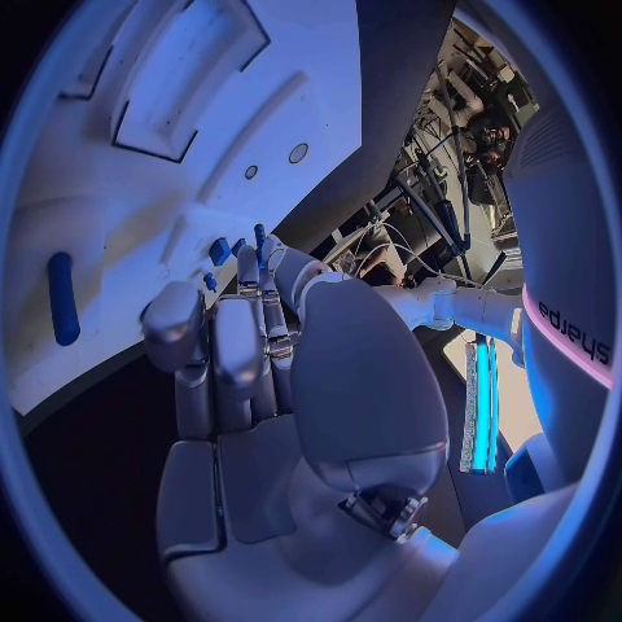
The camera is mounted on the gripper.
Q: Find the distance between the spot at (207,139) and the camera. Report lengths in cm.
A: Somewhere near 8.2 centimetres.
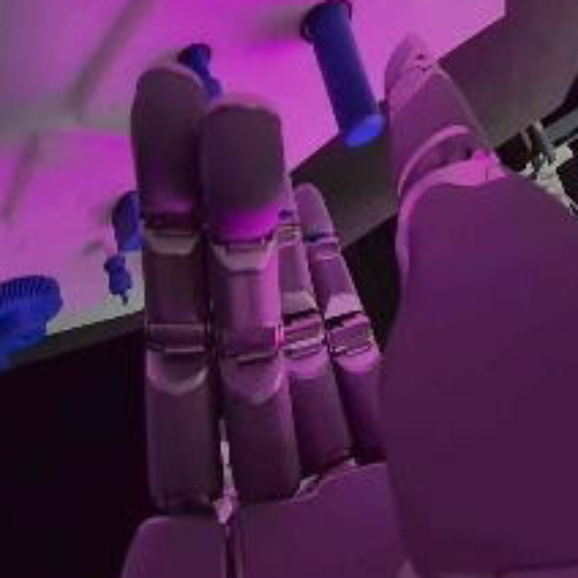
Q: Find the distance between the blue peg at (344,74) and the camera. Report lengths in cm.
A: Somewhere near 11.8 centimetres.
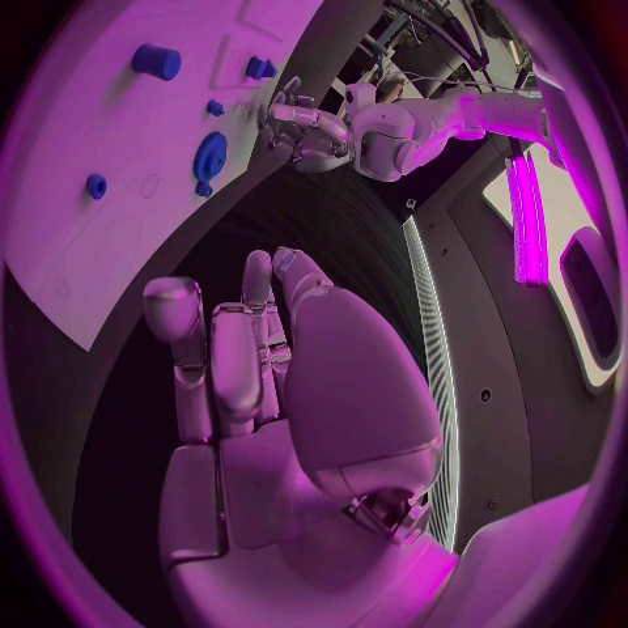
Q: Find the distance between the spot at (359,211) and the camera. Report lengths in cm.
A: Somewhere near 166.7 centimetres.
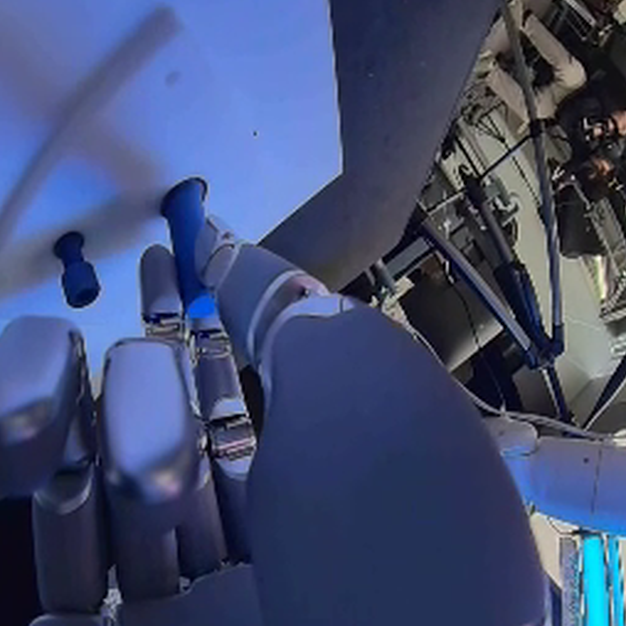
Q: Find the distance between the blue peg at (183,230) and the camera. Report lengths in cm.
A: Somewhere near 12.3 centimetres.
